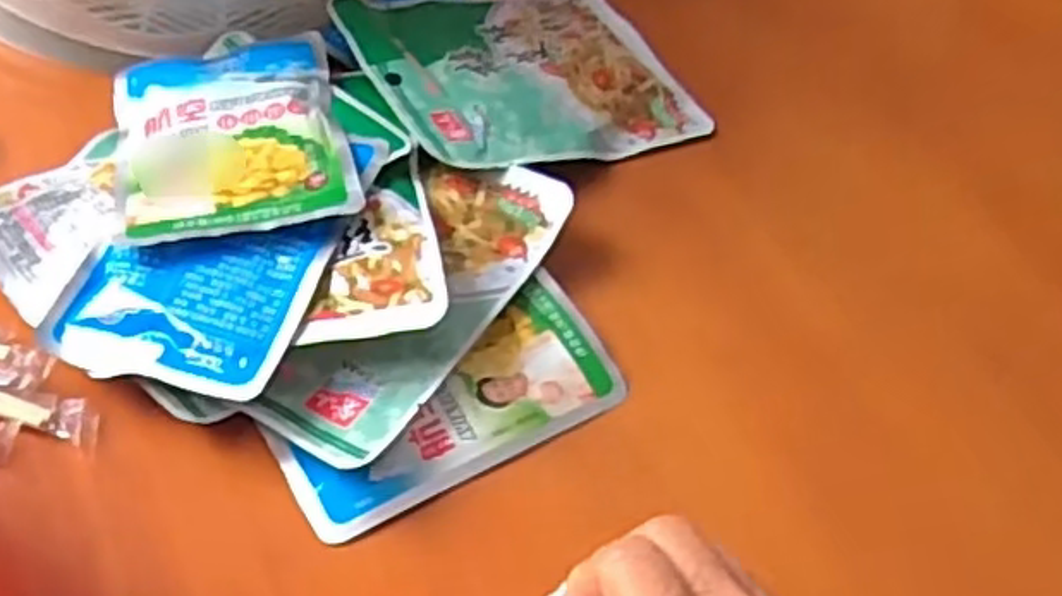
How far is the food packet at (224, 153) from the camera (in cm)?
40.2
